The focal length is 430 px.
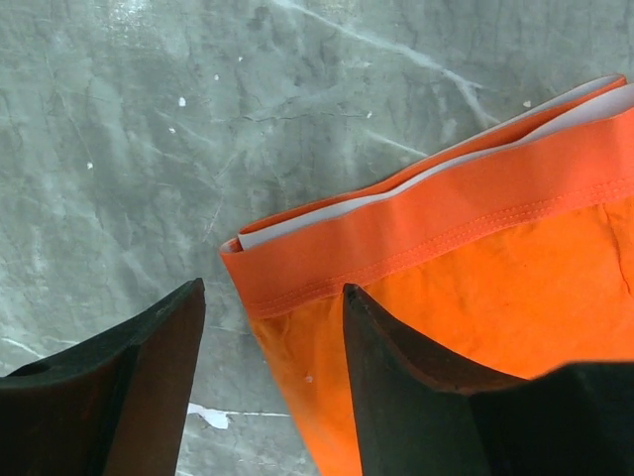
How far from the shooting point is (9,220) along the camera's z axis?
0.543 feet

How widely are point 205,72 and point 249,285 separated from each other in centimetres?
7.9

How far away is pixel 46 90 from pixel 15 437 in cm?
13.9

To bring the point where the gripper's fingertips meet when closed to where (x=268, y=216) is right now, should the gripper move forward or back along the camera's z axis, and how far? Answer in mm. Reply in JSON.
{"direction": "forward", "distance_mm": 24}

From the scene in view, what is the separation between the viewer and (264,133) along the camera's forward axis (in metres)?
0.159

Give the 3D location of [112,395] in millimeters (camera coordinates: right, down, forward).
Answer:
(-34, 26, 69)

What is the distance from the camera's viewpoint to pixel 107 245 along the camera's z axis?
17.3cm

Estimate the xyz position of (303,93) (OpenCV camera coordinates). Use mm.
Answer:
(-5, -52, 154)

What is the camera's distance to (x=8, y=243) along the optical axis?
0.169m

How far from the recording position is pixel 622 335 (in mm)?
188

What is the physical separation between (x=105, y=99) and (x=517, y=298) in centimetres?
17.7

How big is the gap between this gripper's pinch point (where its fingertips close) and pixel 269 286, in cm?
1.5

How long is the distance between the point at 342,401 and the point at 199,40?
0.156 meters

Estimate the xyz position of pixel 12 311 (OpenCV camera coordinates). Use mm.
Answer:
(-137, 33, 183)

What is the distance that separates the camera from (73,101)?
0.149m

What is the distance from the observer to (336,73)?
15.3 centimetres

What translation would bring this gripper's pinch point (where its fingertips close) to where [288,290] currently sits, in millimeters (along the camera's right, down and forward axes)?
(5, 2, 15)

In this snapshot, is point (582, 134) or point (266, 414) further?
point (266, 414)

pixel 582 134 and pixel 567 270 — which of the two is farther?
pixel 567 270

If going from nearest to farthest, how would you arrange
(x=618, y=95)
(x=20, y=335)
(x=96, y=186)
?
(x=618, y=95), (x=96, y=186), (x=20, y=335)

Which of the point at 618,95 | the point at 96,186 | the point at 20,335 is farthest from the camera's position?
the point at 20,335

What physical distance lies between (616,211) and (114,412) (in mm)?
174

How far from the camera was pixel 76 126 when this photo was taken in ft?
0.502

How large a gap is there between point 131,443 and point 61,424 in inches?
1.09

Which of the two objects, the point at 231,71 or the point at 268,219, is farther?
the point at 268,219

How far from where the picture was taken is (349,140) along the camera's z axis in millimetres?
163

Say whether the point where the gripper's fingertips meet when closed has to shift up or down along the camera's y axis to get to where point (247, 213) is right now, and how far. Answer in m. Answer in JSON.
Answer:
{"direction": "up", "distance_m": 0.028}
